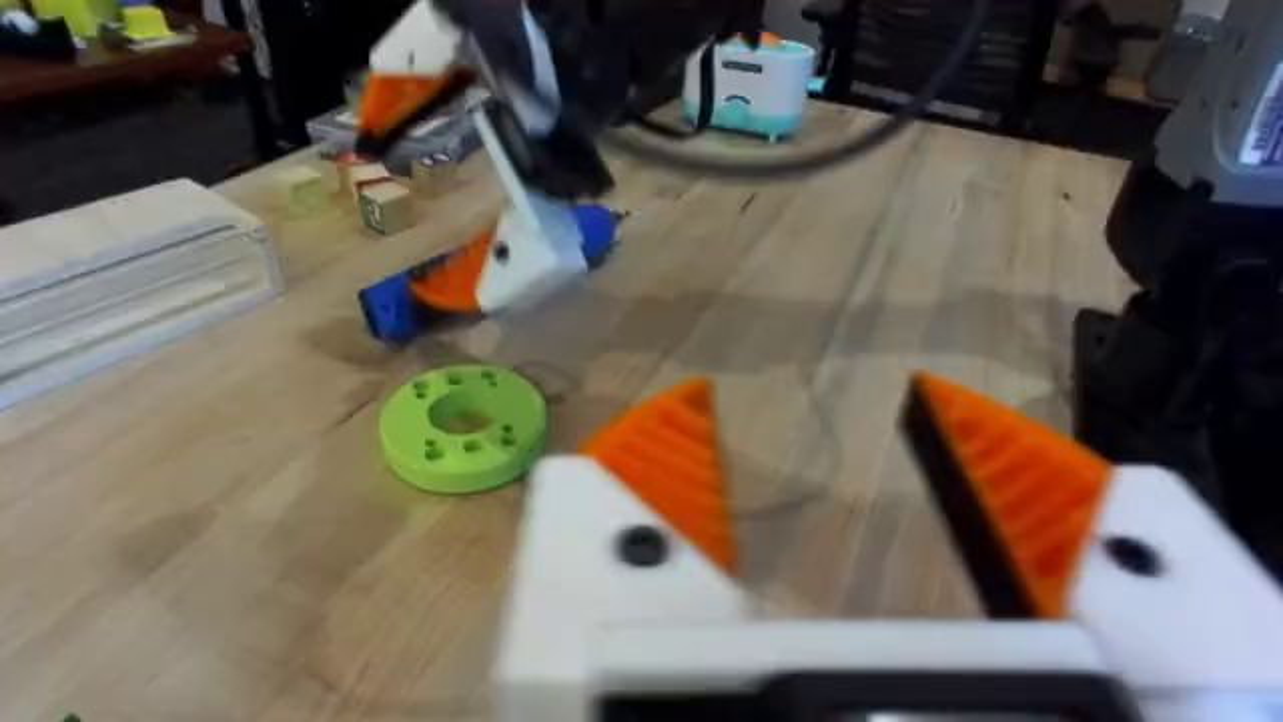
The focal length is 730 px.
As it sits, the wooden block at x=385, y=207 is 3 cm tall.
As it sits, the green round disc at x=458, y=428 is 2 cm tall.
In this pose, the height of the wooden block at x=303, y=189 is 3 cm.
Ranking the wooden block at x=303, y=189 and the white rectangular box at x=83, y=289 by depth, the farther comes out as the wooden block.
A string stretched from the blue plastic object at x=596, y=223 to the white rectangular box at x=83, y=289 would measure 33 cm.
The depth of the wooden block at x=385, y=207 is 57 cm.
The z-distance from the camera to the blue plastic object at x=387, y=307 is 45 cm.
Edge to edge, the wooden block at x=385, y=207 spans 4 cm.
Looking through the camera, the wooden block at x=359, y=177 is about 60 cm away.
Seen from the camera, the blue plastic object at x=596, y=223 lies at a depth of 55 cm.
